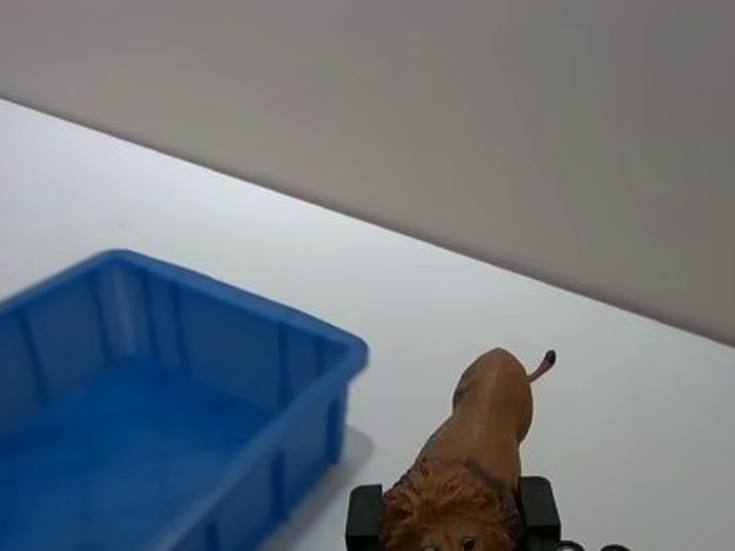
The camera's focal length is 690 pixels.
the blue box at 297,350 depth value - 38 centimetres
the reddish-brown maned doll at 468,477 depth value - 16 centimetres
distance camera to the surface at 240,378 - 41 centimetres
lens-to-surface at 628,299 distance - 55 centimetres
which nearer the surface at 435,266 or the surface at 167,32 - The surface at 435,266
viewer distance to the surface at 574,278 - 57 centimetres
